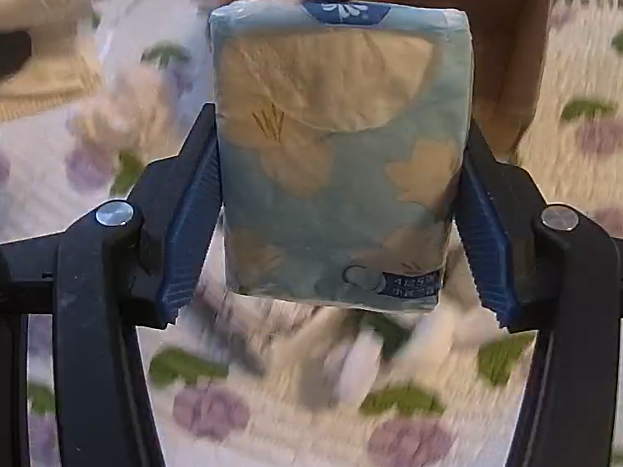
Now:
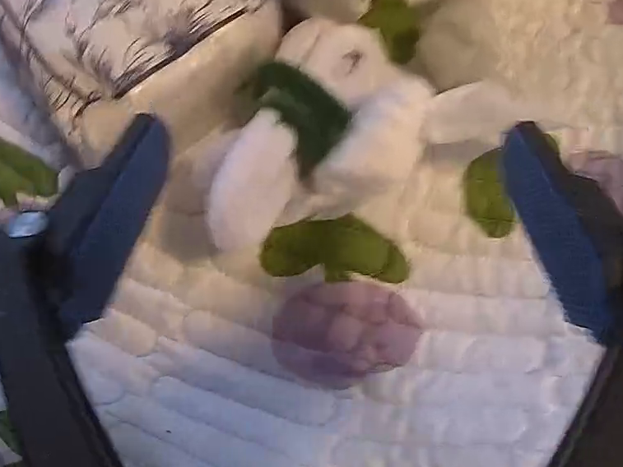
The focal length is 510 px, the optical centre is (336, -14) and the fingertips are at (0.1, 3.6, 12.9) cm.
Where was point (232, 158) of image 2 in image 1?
[350, 357]
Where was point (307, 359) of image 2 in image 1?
[387, 461]
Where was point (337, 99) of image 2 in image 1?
[404, 321]
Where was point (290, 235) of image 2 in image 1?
[378, 395]
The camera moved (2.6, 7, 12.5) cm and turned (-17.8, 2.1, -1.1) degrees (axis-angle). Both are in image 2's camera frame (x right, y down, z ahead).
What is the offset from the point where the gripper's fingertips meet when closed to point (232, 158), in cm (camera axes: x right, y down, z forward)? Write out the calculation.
Same point in image 1: (350, 357)
Lens distortion: too large to triangulate
Depth by eye ≈ 13.8 cm
Right of the camera ≈ -3.0 cm
Down from the camera ≈ 4.9 cm
From the fingertips = (right, down, depth) - fingertips = (-3.0, 4.9, 13.8) - (0.1, 3.6, 12.9) = (-3.1, 1.3, 0.9) cm
Would closing now pinch that exact spot? maybe
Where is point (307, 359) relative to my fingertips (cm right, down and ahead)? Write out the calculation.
Same point in image 1: (387, 461)
Lens distortion: too large to triangulate
Depth by eye ≈ 13.3 cm
Right of the camera ≈ -0.9 cm
Down from the camera ≈ 12.2 cm
From the fingertips = (right, down, depth) - fingertips = (-0.9, 12.2, 13.3) - (0.1, 3.6, 12.9) = (-1.0, 8.6, 0.4) cm
Would closing now pinch that exact spot? no
